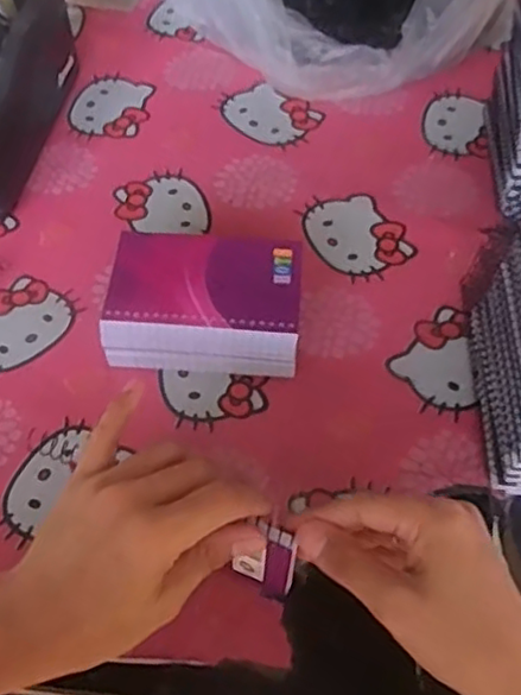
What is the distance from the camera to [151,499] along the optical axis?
1.131 feet

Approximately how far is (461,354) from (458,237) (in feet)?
0.361

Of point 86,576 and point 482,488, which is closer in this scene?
point 86,576

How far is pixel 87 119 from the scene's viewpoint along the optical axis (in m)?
0.675

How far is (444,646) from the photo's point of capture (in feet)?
1.098

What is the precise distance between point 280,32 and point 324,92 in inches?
3.06

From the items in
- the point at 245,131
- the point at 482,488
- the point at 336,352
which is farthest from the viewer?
the point at 245,131

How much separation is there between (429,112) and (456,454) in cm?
34.1

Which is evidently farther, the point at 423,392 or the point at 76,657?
the point at 423,392

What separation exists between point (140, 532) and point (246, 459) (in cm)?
15.6

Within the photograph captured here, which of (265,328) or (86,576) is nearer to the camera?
(86,576)

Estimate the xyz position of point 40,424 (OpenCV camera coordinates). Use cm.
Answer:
(-15.0, 5.3, 50.1)

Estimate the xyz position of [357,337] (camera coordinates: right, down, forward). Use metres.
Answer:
(0.070, -0.007, 0.546)

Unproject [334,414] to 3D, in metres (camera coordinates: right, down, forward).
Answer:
(0.050, 0.045, 0.512)

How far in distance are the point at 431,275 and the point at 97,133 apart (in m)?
0.324

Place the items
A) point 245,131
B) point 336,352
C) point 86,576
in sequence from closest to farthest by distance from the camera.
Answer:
point 86,576 < point 336,352 < point 245,131

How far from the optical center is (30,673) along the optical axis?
33.0 cm

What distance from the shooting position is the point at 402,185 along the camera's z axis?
24.79 inches

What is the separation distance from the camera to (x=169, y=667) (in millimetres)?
419

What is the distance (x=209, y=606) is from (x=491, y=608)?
169mm

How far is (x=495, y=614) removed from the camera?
13.20 inches

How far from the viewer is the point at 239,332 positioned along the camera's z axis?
486mm

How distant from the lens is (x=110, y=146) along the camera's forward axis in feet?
2.169
